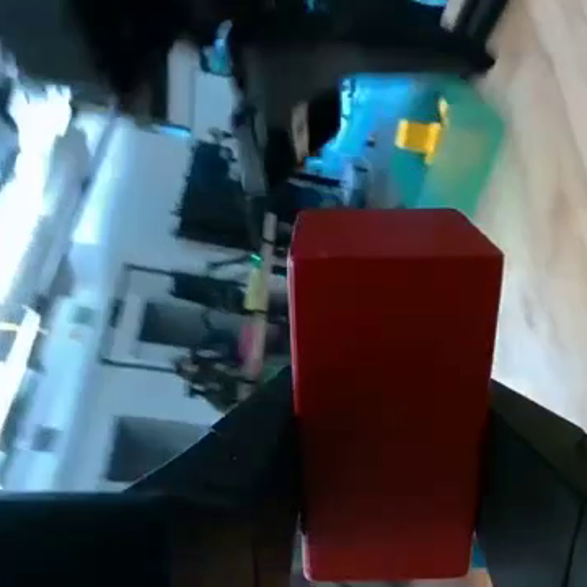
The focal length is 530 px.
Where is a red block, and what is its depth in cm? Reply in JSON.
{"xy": [397, 269], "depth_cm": 7.4}
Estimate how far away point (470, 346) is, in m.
0.078
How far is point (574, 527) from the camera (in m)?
0.060
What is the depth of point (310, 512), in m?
0.089
